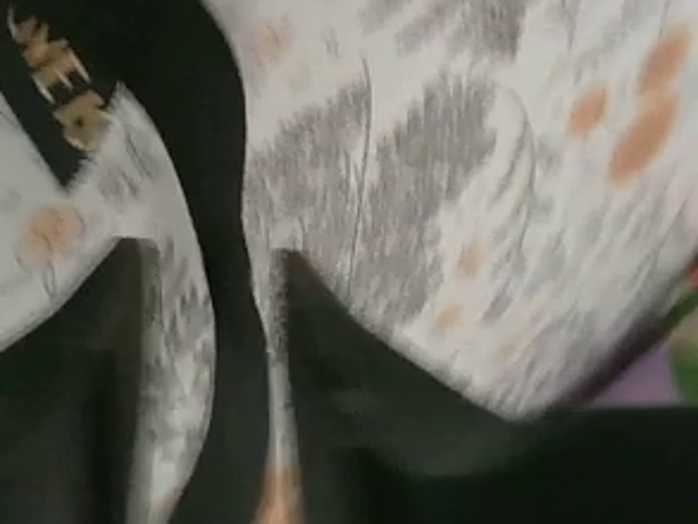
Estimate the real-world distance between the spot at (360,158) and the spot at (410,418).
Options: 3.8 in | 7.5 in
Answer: 7.5 in
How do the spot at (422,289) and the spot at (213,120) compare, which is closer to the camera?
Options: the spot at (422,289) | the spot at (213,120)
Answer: the spot at (213,120)
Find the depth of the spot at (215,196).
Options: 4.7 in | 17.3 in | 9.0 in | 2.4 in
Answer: 9.0 in
